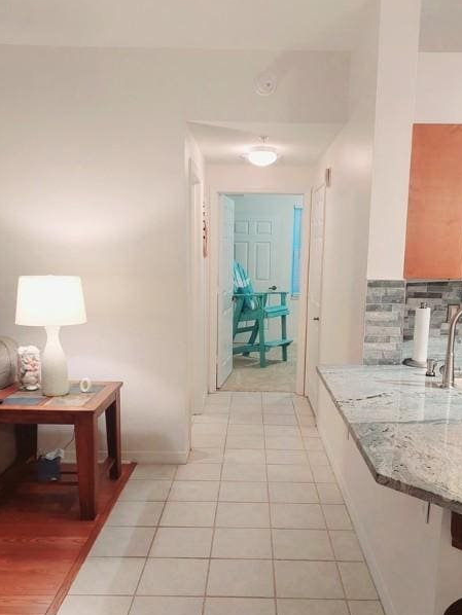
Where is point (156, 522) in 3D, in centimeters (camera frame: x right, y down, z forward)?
(-38, 111, 249)

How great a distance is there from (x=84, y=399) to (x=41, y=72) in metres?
1.91

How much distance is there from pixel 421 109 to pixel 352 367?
5.09 ft

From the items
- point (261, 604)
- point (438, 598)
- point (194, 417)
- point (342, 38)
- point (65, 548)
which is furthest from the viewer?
point (194, 417)

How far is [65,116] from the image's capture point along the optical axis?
9.93ft

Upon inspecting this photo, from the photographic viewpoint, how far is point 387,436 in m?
1.44

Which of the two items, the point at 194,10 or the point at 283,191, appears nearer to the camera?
the point at 194,10

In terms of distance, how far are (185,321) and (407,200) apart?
1.54 m

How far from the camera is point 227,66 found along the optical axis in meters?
3.00

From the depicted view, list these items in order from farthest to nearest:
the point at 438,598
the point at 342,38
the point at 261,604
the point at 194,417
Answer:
the point at 194,417, the point at 342,38, the point at 261,604, the point at 438,598

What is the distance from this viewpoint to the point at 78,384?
2.90m

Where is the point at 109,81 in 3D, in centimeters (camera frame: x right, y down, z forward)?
(-71, -131, 301)

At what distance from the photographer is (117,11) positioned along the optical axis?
2601mm

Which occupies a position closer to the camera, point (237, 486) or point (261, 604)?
point (261, 604)

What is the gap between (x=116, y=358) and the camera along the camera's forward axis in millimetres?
3167

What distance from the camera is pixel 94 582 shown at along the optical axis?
2.02 meters

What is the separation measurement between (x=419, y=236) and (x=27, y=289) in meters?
1.99

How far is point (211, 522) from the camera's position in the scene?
97.9 inches

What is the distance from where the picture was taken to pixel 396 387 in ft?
6.57

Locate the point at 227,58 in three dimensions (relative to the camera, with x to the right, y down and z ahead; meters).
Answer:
(-0.02, -1.44, 2.99)

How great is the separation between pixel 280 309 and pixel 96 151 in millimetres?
3821

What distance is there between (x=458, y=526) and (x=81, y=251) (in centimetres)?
255

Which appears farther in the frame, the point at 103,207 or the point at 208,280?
the point at 208,280
